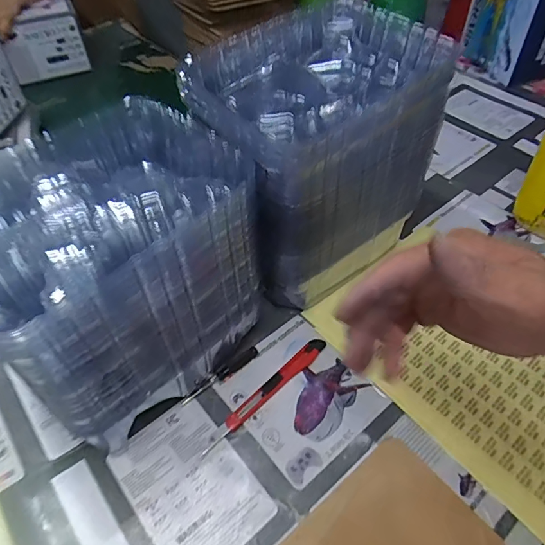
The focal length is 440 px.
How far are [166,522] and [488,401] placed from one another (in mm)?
298

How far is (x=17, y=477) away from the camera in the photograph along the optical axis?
37.0cm

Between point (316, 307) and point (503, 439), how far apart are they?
0.672 feet

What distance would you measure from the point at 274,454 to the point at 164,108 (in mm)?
311

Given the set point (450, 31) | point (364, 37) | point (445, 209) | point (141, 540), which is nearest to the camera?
point (141, 540)

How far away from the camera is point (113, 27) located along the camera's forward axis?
0.983 m

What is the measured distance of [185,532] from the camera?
0.350 metres

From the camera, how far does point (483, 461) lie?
1.233 feet

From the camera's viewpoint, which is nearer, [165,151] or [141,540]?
[141,540]

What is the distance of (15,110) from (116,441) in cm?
49.2

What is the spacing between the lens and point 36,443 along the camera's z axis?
1.275 feet

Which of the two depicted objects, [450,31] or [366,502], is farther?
[450,31]

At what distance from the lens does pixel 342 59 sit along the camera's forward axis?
1.348 feet

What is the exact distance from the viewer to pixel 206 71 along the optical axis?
15.50 inches

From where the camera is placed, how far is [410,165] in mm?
421

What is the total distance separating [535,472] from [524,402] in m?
0.061

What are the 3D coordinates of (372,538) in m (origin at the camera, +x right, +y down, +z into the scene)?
(0.075, 0.199, 0.339)

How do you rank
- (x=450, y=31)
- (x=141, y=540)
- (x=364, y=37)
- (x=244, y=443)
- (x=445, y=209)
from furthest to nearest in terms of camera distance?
1. (x=450, y=31)
2. (x=445, y=209)
3. (x=364, y=37)
4. (x=244, y=443)
5. (x=141, y=540)

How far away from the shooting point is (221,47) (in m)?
0.396

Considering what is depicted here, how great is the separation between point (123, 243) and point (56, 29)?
0.729 m

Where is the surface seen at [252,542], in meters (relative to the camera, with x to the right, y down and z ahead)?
(-0.015, 0.206, 0.344)

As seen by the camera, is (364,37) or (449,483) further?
(364,37)

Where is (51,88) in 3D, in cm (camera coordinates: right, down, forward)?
(-43.9, -36.6, 85.4)
